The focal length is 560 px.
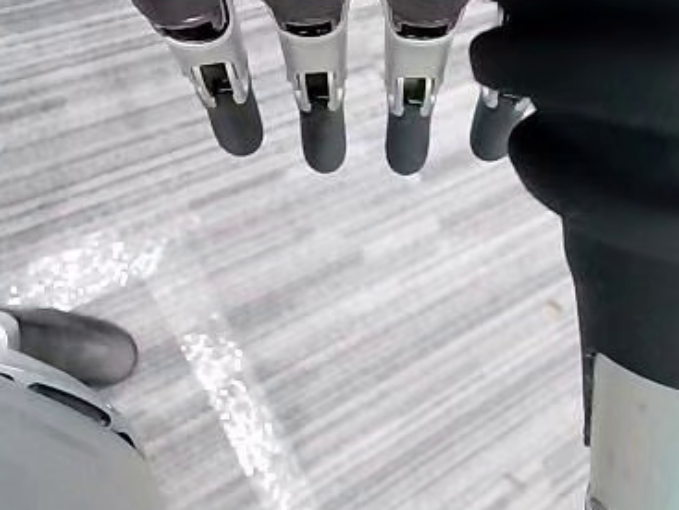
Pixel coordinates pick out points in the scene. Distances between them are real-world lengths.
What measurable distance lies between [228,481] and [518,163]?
53.9 cm

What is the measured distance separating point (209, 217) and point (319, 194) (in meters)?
0.11

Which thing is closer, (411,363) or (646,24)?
(646,24)

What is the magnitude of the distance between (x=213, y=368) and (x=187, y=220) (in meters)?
0.14

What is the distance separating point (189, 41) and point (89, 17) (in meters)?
0.48

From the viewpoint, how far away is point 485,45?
0.07 m

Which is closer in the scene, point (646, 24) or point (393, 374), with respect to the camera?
point (646, 24)

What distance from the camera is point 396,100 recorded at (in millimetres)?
175

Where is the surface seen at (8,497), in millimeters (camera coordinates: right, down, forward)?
(-91, 68, 157)

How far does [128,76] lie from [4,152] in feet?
0.41

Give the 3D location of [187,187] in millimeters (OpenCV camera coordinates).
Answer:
(-144, -63, 554)

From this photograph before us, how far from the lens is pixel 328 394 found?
0.57 m

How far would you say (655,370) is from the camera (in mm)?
64

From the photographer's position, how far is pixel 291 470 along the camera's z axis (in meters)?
0.56

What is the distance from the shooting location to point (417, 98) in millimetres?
171

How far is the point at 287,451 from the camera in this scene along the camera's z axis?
557 millimetres

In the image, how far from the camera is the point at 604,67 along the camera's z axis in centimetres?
5.2

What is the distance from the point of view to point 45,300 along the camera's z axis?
0.51 metres

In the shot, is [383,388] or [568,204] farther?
[383,388]

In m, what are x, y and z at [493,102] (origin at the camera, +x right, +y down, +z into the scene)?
(0.042, -0.041, 0.153)

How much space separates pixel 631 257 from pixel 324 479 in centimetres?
55.9
